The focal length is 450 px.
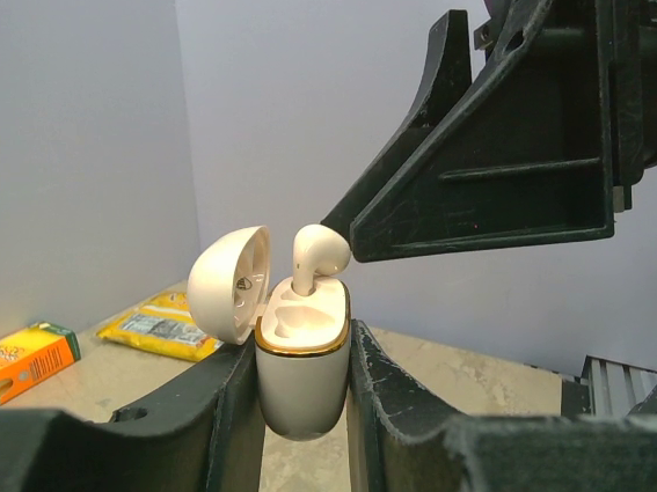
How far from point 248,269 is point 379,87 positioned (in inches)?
24.20

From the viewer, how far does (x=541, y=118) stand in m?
0.143

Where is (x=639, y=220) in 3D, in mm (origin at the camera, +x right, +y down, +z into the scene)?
(403, -33, 577)

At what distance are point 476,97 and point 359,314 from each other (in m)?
0.697

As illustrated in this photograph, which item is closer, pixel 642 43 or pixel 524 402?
pixel 642 43

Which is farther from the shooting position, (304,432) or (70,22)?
(70,22)

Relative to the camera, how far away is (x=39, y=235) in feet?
2.120

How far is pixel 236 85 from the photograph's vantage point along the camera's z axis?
0.793 metres

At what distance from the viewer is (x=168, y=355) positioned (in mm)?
657

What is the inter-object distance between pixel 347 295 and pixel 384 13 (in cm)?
62.6

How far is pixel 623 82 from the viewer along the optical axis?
0.465 ft

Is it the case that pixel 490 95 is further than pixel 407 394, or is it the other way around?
pixel 490 95

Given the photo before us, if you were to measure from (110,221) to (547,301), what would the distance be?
0.700m

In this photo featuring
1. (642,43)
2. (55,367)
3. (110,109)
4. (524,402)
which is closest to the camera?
(642,43)

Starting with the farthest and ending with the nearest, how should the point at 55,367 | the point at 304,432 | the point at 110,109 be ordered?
the point at 110,109 → the point at 55,367 → the point at 304,432

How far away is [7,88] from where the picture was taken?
581 millimetres

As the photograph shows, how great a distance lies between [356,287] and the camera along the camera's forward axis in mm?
803

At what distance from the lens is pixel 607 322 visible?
630 mm

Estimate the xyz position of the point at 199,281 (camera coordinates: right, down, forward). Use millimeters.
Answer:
(-29, 8, 103)

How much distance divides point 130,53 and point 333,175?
38.1 cm

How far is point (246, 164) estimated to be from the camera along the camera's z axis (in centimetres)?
83.4

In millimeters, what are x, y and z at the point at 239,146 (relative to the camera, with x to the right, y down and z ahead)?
(-163, -181, 830)

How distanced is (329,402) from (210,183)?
0.832 metres
